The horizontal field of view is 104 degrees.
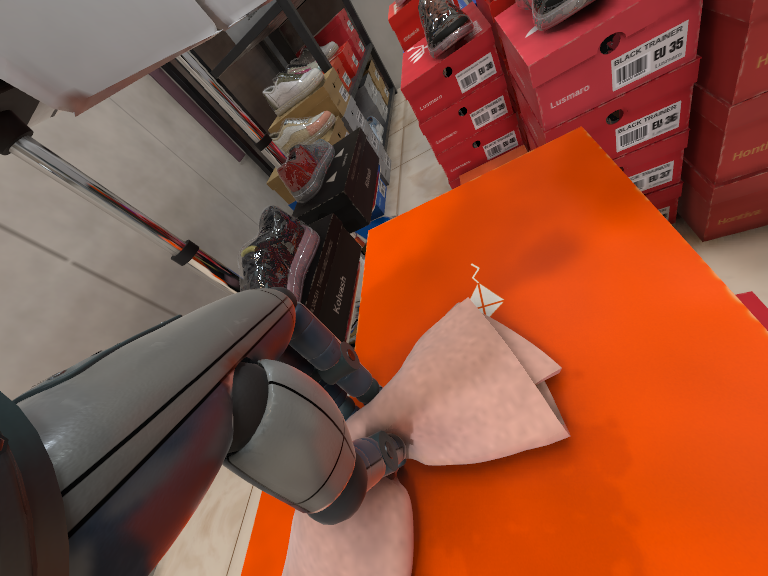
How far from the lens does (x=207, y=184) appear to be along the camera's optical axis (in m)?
1.313

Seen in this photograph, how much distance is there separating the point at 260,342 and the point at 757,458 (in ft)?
0.536

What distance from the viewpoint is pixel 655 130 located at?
46.6 centimetres

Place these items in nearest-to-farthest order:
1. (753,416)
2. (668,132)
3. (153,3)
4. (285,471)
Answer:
(285,471), (753,416), (153,3), (668,132)

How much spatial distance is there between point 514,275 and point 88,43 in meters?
0.392

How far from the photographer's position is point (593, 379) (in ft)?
0.438

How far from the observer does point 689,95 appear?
0.427 meters

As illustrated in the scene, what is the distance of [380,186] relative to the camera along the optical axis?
4.259ft

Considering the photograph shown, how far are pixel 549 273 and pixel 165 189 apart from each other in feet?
4.605

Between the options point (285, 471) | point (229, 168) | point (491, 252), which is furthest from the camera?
point (229, 168)

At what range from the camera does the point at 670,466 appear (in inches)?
4.19

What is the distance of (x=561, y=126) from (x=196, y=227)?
4.200 ft

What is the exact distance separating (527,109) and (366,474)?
68.3cm

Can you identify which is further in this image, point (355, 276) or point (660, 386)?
point (355, 276)

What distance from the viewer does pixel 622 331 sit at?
13.8 cm

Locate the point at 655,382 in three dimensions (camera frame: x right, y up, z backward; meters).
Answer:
(0.111, -0.038, -0.121)

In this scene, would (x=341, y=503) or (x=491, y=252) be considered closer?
(x=341, y=503)

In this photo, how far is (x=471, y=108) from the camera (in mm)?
767

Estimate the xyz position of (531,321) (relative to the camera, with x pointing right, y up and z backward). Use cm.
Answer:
(8.1, -1.8, -16.4)

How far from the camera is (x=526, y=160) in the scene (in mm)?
241

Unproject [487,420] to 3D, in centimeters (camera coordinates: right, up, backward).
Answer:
(4.5, -5.7, -12.9)

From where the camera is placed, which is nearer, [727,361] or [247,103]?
[727,361]

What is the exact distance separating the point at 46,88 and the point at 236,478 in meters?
0.954
